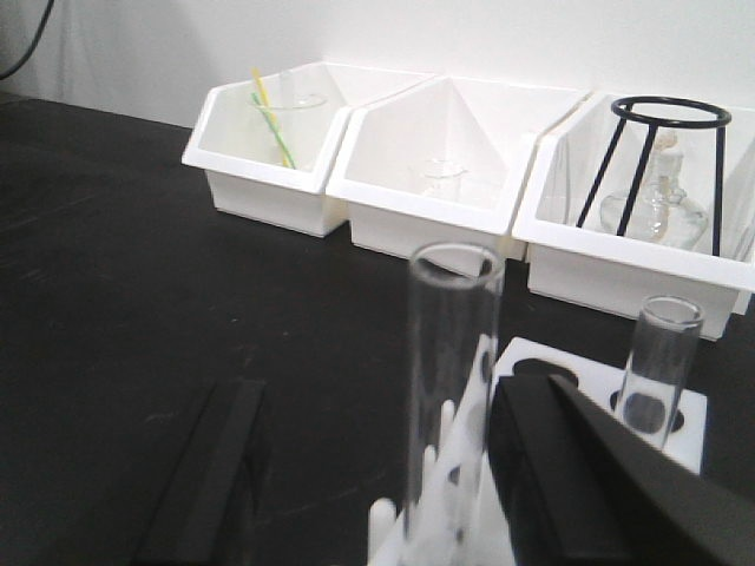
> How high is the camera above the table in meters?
Around 0.234 meters.
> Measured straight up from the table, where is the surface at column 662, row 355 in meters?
Around 0.139 meters.
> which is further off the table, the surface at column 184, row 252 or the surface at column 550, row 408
The surface at column 550, row 408.
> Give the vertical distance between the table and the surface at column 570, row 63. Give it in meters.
Around 0.135 meters.
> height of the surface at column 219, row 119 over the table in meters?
Around 0.087 meters.
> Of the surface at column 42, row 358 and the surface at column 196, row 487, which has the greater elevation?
The surface at column 196, row 487.
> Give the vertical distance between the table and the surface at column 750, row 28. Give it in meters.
Around 0.177 meters.
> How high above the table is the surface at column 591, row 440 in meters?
Around 0.169 meters.
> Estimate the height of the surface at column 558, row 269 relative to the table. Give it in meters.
Around 0.028 meters.
